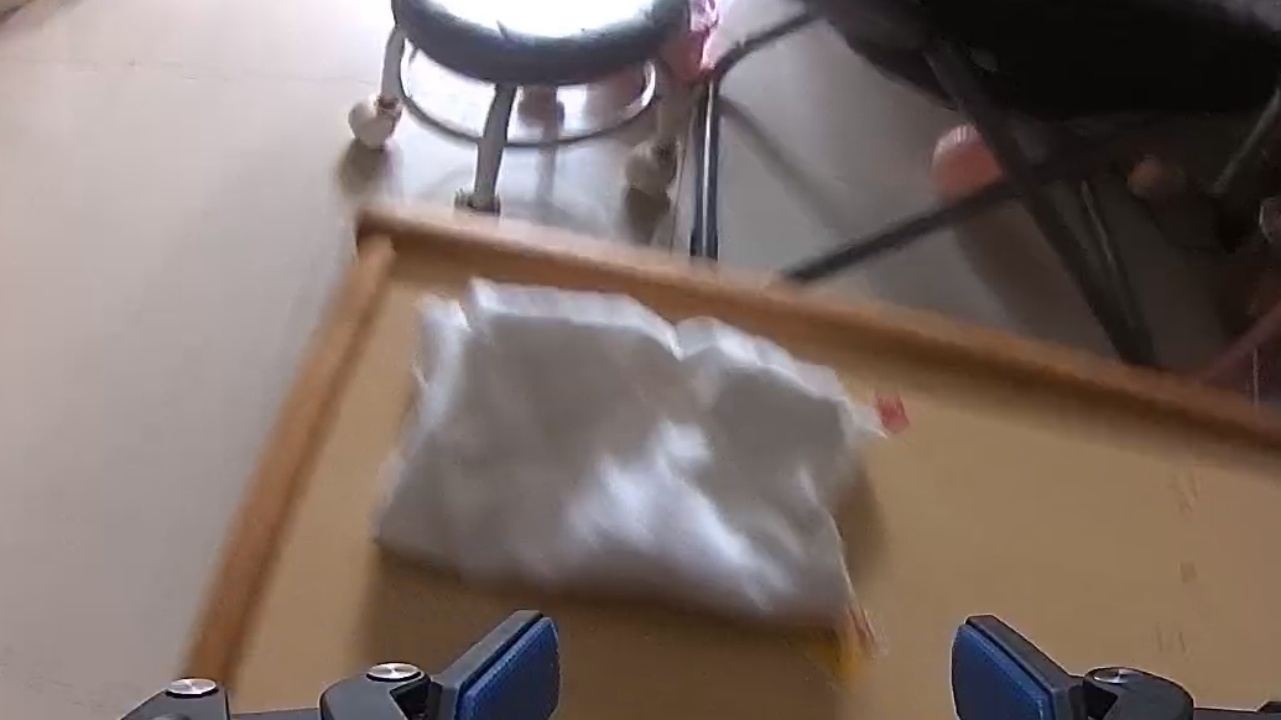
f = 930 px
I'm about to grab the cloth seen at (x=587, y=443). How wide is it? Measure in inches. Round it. Best guess: 3 in.
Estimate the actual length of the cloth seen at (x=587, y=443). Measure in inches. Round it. I make the cloth seen at (x=587, y=443) about 5 in.
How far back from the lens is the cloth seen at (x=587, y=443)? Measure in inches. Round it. 11 in from the camera.
